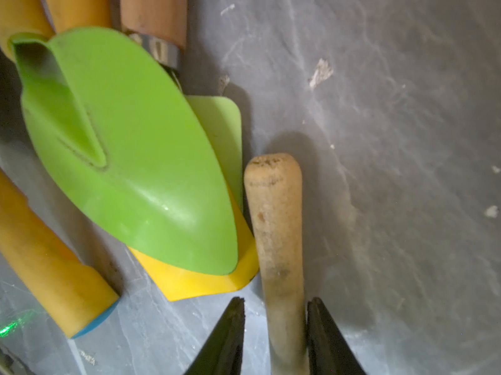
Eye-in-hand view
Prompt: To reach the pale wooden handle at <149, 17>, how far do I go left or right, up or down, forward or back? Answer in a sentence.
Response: My fingers reach the pale wooden handle at <149, 17> once I move 44 millimeters to the left, 105 millimeters up and 30 millimeters forward.

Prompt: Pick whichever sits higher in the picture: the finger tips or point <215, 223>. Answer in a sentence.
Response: Point <215, 223> is higher in the picture.

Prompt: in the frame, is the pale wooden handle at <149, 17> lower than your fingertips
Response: No.

